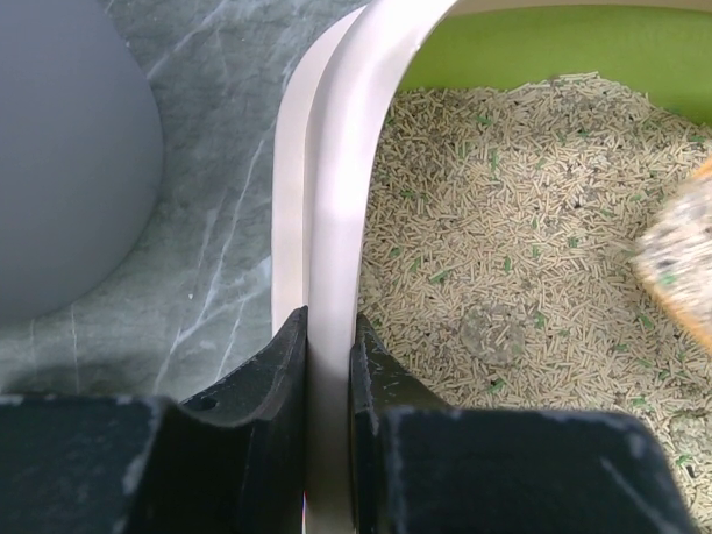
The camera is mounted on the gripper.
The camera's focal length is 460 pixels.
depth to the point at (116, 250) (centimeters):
25
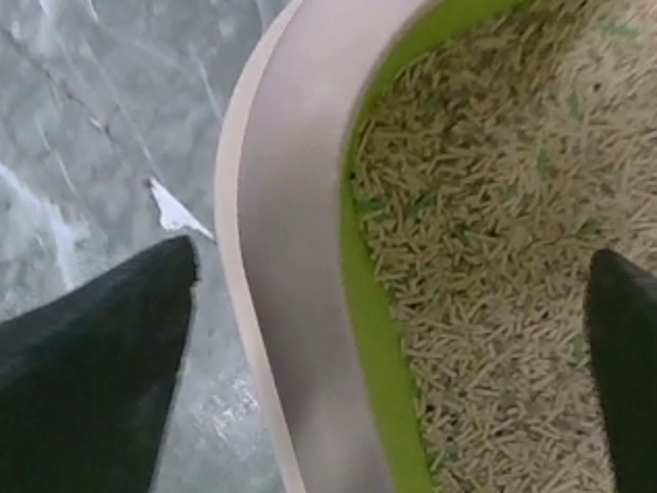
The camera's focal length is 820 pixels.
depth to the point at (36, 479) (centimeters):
10
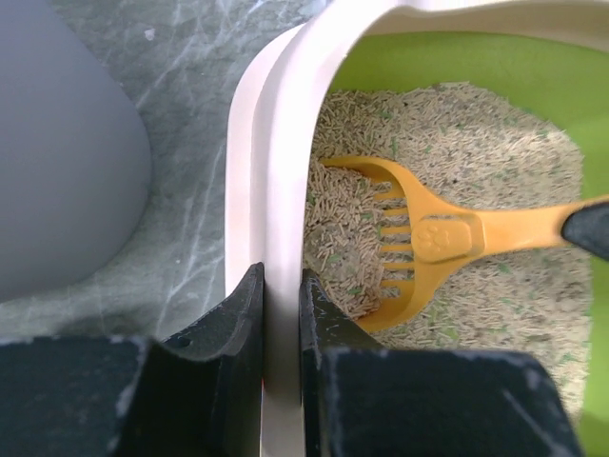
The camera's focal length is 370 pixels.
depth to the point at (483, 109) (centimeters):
28
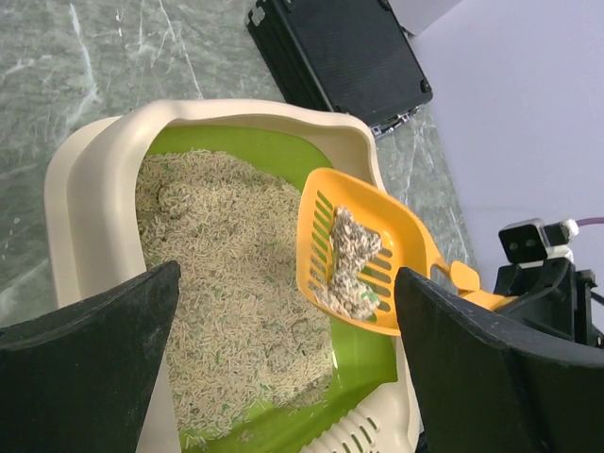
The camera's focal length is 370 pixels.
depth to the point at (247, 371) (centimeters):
36
